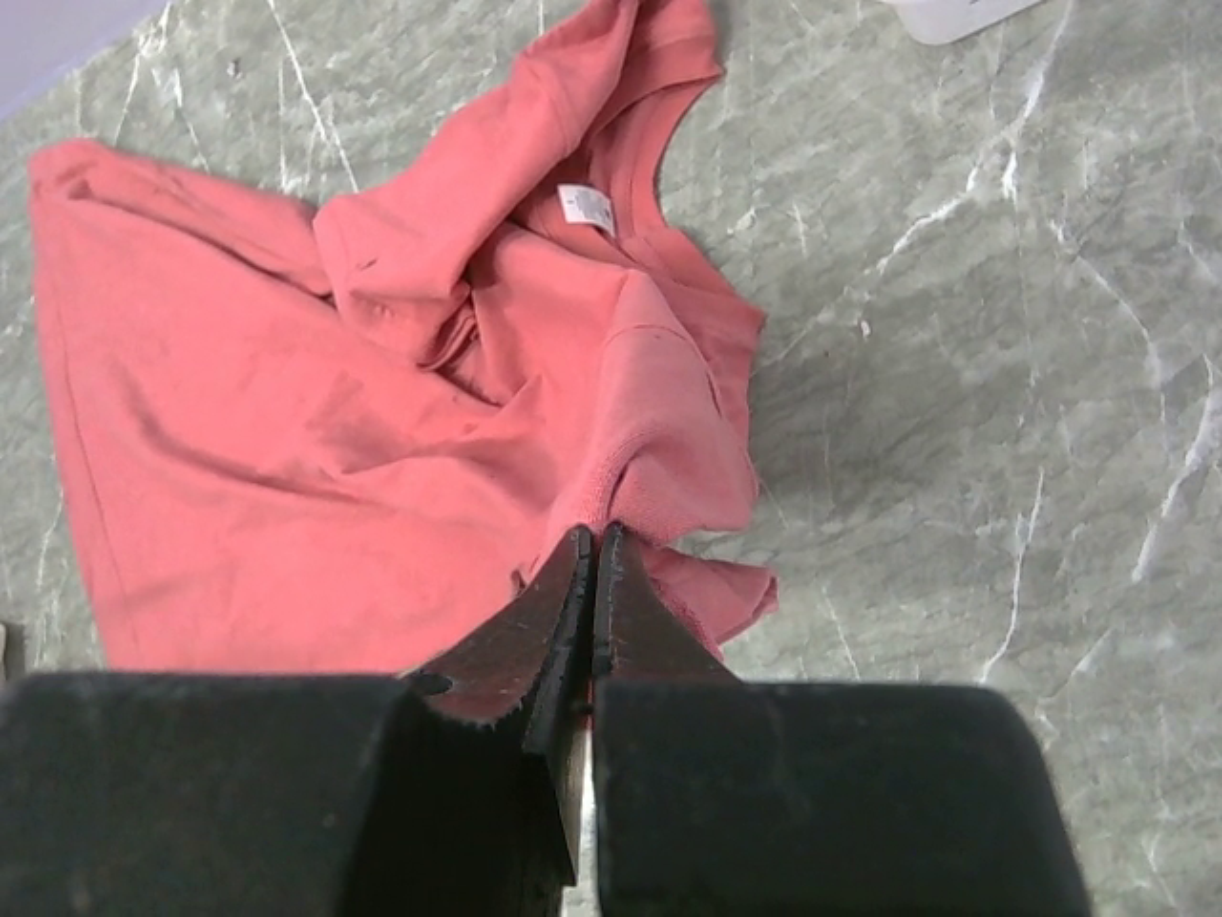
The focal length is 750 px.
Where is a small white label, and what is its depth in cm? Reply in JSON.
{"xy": [583, 205], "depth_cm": 39.9}
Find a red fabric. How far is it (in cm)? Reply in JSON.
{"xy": [333, 419], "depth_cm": 46.9}
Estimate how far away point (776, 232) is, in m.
0.377
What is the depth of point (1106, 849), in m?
0.306
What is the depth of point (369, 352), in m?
0.457
